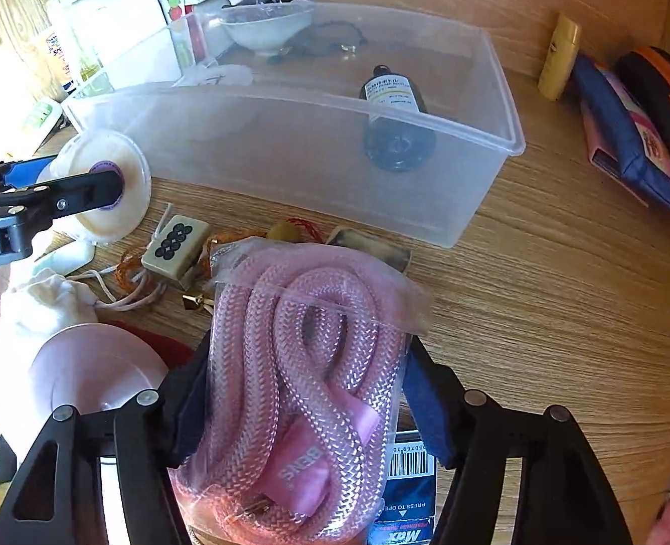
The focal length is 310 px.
depth from camera for the point at column 469, row 67
Measure in cm. A rough figure will do. -> Roughly 18 cm
Roughly how much farther back than the point at column 152, row 396 is the point at column 195, row 300, in cm? A rough figure will do. -> Roughly 7 cm
how far between the point at column 314, row 453 and the point at column 127, row 28
Measure in cm. A rough figure will do. -> Roughly 40 cm
Could you check if the point at column 127, row 28 is closer to the camera than 10 cm? Write 1 for yes and 0 for no. -> 0
the camera and the point at column 314, row 453 less than 10 cm apart? Write 1 for yes and 0 for no. -> 1
Please tell me the depth of the point at column 402, row 78 as seen from the camera. Measure in cm. A rough figure will do. -> Roughly 16 cm
